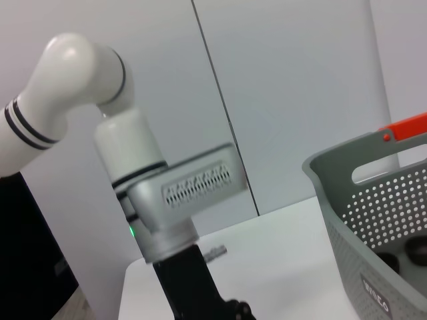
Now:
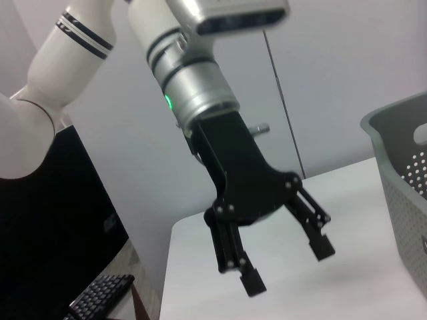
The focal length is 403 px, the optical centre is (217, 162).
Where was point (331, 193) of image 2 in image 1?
[282, 231]
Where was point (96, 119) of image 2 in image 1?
[45, 162]
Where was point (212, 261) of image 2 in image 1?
[165, 306]
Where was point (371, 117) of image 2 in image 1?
[312, 161]
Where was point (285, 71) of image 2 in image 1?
[234, 115]
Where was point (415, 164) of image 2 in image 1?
[355, 203]
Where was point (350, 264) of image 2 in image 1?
[300, 302]
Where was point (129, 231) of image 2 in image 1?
[79, 277]
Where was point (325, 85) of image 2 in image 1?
[273, 128]
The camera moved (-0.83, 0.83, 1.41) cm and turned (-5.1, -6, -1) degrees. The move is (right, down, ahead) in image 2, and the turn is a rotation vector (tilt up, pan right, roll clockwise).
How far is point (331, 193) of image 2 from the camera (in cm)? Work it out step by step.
Same point in image 1: (282, 231)
Lens distortion: small
Corrected for the turn = (282, 231) rotated by (5.1, 6, 1) degrees = (324, 197)
Shift in x = 324 - 331 = -7 px, too small to triangulate
Estimated depth ~ 71.8 cm
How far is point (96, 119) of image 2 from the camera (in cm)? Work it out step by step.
Same point in image 1: (45, 162)
Lens distortion: small
Corrected for the turn = (45, 162) rotated by (5.1, 6, 1) degrees = (93, 124)
Shift in y = 124 - 119 = 5 px, too small to triangulate
Estimated depth ~ 78.7 cm
